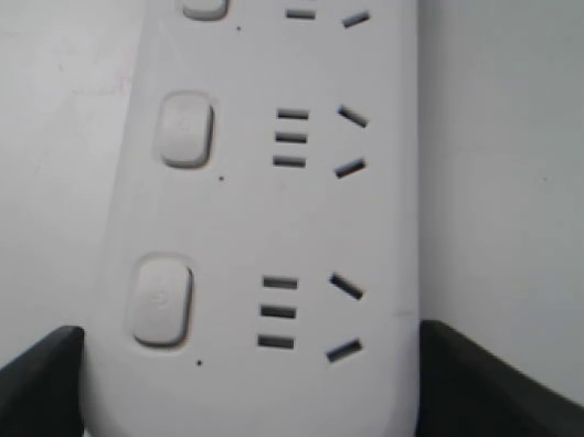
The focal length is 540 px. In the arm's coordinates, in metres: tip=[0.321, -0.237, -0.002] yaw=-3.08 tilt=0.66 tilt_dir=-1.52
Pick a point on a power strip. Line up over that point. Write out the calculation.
Power strip: pixel (252, 337)
Spot straight below the gripper: (251, 385)
Error right in the picture ≈ -0.001 m
Error up in the picture ≈ 0.008 m
Picture right, in the arm's axes = (cos(yaw), sin(yaw)) = (cos(-3.08), sin(-3.08)) = (-0.998, -0.062)
Picture up, in the arm's axes = (-sin(yaw), cos(yaw)) = (0.062, -0.998)
Move = error right × picture right + error up × picture up = -0.001 × (-0.998, -0.062) + 0.008 × (0.062, -0.998) = (0.001, -0.008) m
New position = tip + move = (0.321, -0.237) + (0.001, -0.008) = (0.322, -0.245) m
Distance to move = √(0.001² + (-0.008)²) = 0.008 m
Lined up before the move (within 0.02 m)? 0.008 < 0.02, so yes
